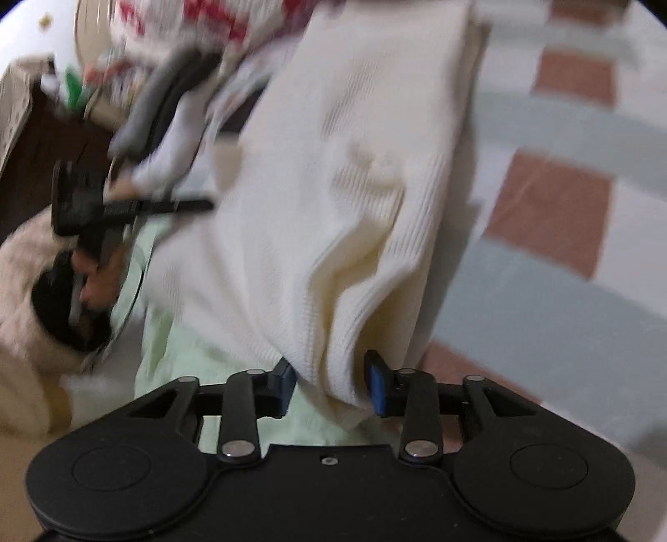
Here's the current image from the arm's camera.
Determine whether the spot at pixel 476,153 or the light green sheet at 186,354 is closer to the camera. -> the spot at pixel 476,153
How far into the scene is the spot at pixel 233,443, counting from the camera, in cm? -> 5.9 centimeters
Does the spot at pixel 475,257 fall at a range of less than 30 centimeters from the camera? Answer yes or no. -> yes
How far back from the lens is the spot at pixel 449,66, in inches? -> 7.3 inches
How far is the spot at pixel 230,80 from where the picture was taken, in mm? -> 675 millimeters
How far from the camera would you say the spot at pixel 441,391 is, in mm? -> 92 millimeters
